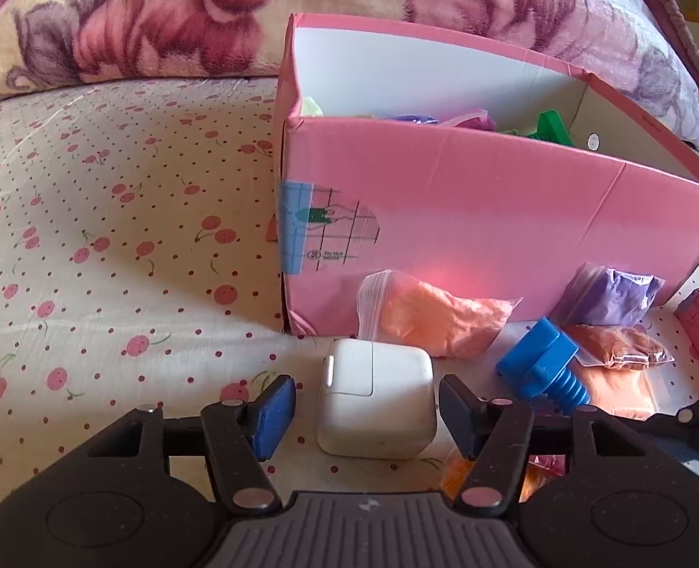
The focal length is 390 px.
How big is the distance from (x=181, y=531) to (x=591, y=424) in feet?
0.30

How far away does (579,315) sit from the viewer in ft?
0.63

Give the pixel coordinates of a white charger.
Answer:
(377,404)

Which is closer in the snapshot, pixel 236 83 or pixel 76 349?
pixel 76 349

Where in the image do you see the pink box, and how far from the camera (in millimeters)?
(475,214), 136 millimeters

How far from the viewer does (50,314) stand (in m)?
0.17

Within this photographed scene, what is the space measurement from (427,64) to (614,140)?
180 millimetres

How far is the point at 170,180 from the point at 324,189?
0.19 meters

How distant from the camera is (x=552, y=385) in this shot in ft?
0.49

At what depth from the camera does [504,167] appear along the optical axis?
0.12m

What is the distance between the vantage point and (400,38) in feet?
0.83

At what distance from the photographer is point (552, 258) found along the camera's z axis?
6.34 inches

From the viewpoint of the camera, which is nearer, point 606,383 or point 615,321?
point 606,383

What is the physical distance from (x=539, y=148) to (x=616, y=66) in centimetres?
50.1

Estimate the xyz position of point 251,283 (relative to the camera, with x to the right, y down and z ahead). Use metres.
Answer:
(-0.051, 0.000, 0.200)

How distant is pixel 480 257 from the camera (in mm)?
154

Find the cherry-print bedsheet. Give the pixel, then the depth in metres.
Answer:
(86, 235), 0.213 metres

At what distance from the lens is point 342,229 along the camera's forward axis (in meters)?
0.14

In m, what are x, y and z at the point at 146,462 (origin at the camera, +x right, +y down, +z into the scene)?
(-0.043, 0.037, 0.067)

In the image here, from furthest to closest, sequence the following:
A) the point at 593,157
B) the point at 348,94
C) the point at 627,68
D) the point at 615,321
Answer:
the point at 627,68
the point at 348,94
the point at 615,321
the point at 593,157
